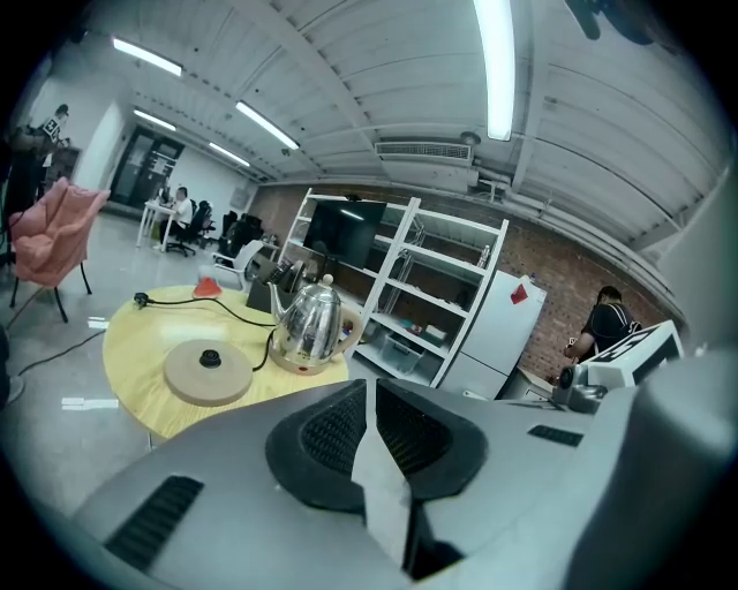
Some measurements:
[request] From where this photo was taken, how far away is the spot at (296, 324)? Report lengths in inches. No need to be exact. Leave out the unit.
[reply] 14
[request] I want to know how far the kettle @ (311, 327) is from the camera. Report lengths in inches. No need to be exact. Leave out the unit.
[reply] 14
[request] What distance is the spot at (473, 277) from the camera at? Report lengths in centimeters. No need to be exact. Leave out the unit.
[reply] 173
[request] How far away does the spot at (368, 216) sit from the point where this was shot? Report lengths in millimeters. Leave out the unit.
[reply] 1736
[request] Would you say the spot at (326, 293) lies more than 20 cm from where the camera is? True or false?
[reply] true
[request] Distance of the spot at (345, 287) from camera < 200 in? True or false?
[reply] true
